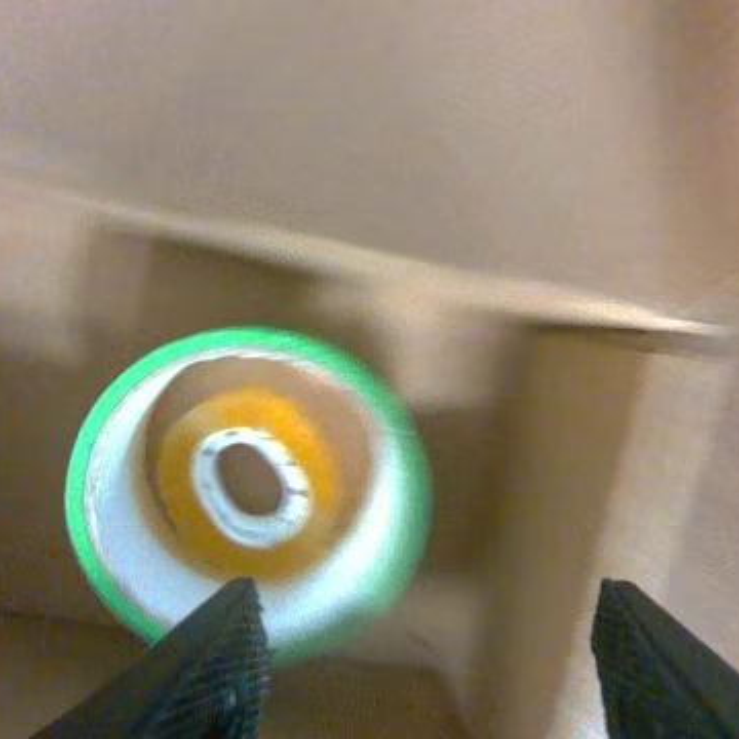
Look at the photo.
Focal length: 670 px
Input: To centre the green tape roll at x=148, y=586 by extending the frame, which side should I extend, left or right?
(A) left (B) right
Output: (A)
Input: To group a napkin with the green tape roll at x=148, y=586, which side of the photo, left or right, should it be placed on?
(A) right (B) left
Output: (B)
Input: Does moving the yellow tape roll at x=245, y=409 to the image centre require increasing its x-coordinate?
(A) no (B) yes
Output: (B)
